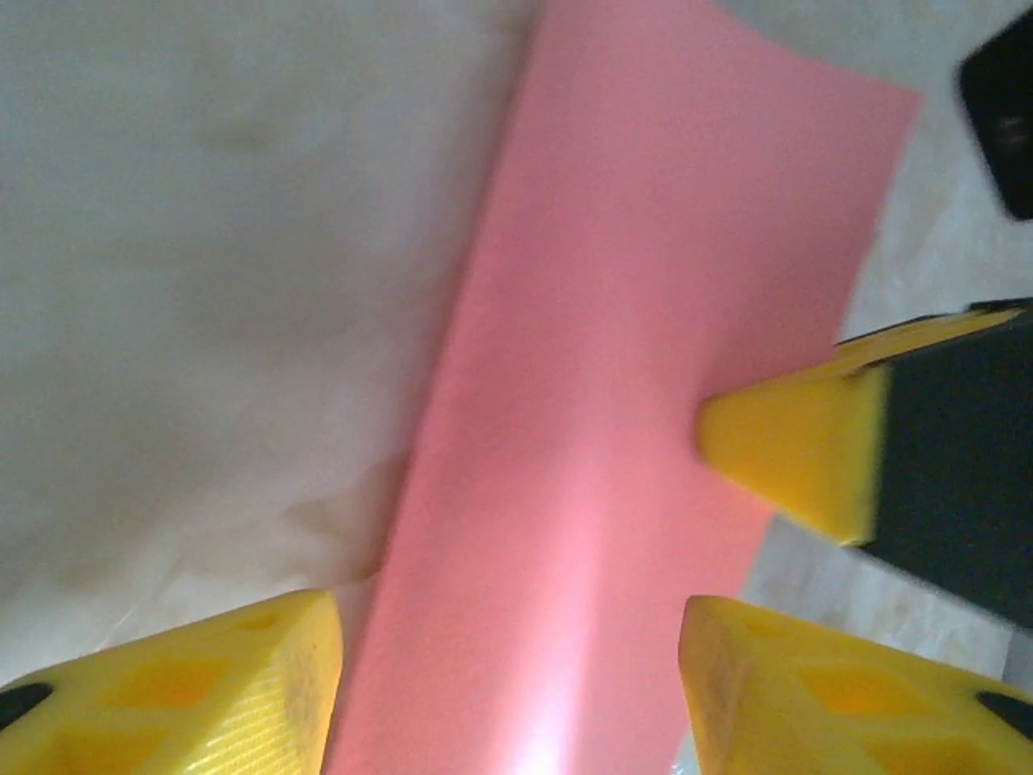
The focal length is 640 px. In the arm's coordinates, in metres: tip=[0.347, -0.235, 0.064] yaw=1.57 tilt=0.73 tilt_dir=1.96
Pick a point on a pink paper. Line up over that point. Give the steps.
Pink paper: pixel (694, 173)
Spot straight below the gripper: (358, 522)
Gap right in the image ≈ 0.079 m
Gap up in the image ≈ 0.074 m
Image right, in the arm's axes = (cos(yaw), sin(yaw)) = (cos(1.57), sin(1.57)) = (0.001, 1.000)
Image up, in the arm's axes = (-sin(yaw), cos(yaw)) = (-1.000, 0.001)
Move = gap right × image right + gap up × image up = 0.079 × (0.001, 1.000) + 0.074 × (-1.000, 0.001) = (-0.074, 0.079) m
Goal = tip + move = (0.347, -0.235) + (-0.074, 0.079) = (0.273, -0.156) m
Distance to move = √((-0.074)² + 0.079²) = 0.108 m
Lined up already (within 0.02 m)? 0.108 ≥ 0.02, so no
